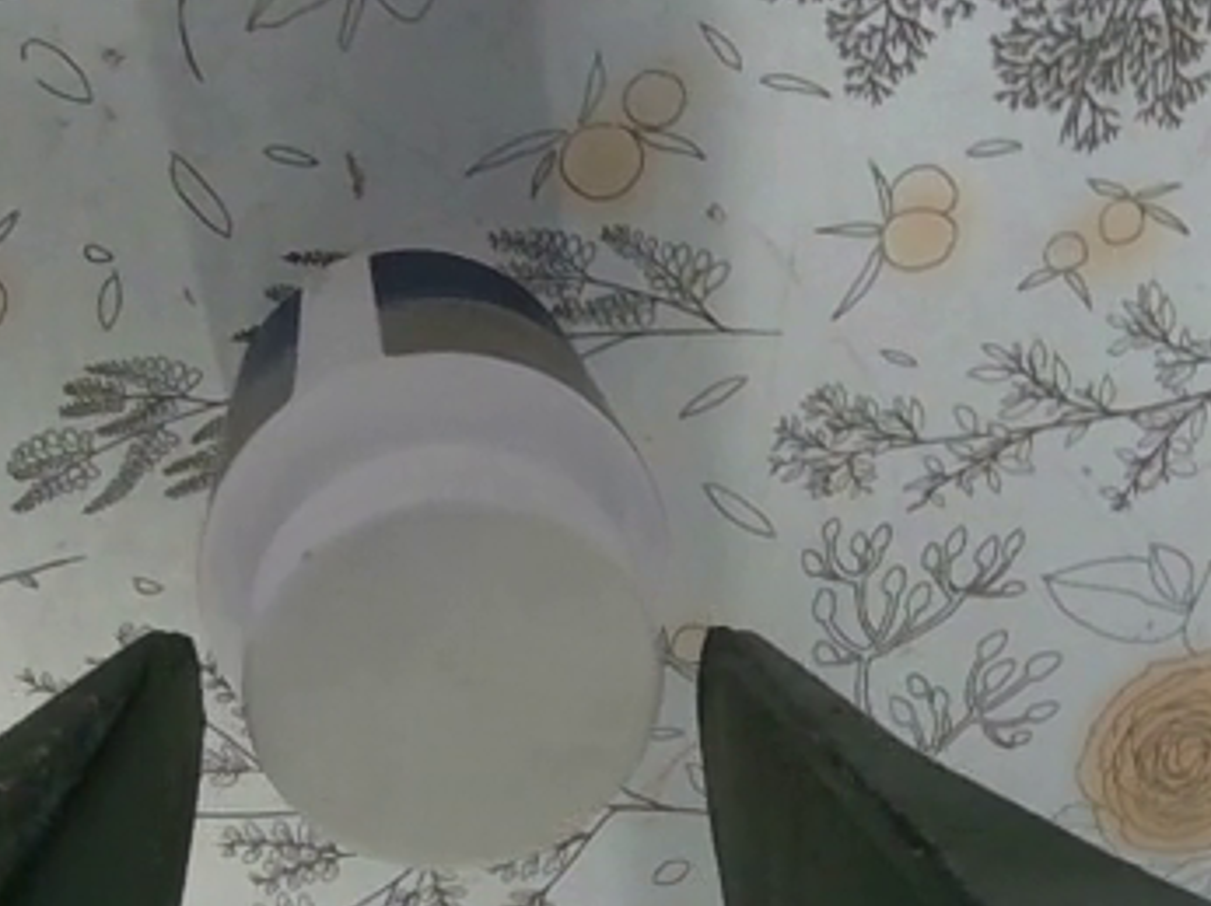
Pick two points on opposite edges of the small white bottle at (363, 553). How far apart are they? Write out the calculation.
Real size ~ 5.0 cm
Edge pixels: (199, 544), (667, 572)
Size in pixels = sqrt((667 - 199)**2 + (572 - 544)**2) = 469 px
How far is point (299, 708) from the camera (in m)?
0.140
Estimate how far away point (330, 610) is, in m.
0.138
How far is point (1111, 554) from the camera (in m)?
0.237
